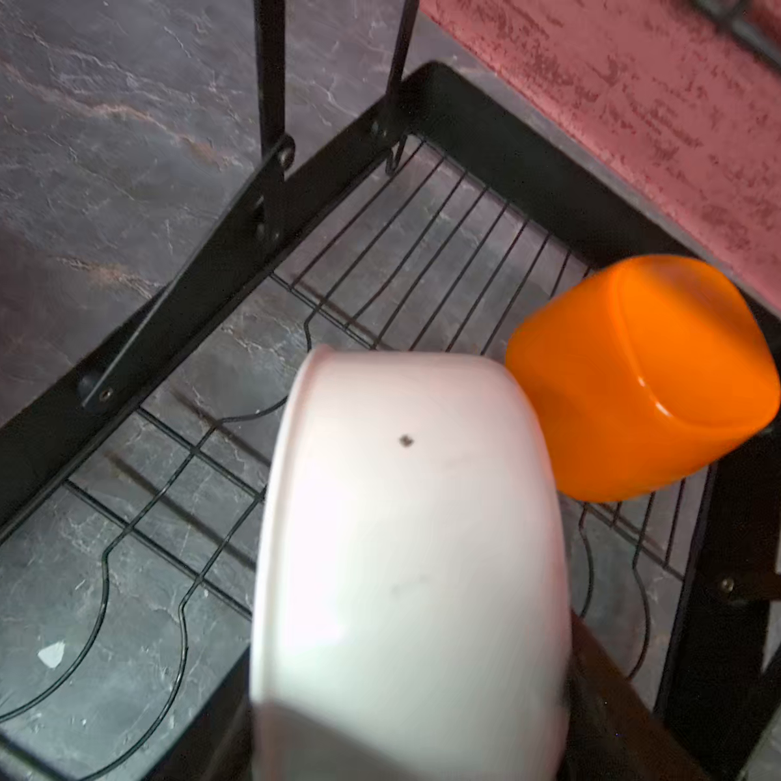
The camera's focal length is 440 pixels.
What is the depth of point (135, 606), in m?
0.19
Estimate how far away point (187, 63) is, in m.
0.30
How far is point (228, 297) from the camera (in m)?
0.21
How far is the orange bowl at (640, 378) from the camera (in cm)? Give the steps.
True size: about 9.7 cm
Edges: (600, 270), (687, 476)
Size in the image = sqrt((687 - 600)^2 + (476 - 270)^2) = 224 px
Distance from the camera = focal length * true size / size in the image = 440 * 9.7 / 224 = 19.1 cm
